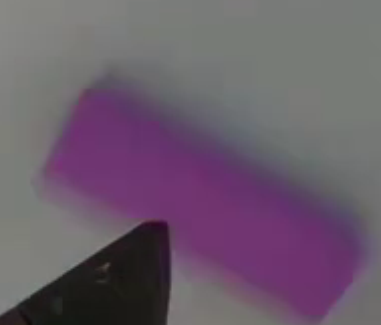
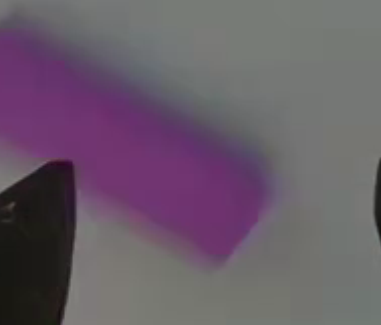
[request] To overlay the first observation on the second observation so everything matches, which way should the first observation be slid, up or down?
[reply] Up.
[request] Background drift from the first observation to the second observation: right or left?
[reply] Left.
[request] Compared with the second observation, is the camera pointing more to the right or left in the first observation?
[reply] Left.
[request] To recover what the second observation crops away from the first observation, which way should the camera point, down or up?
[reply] Up.
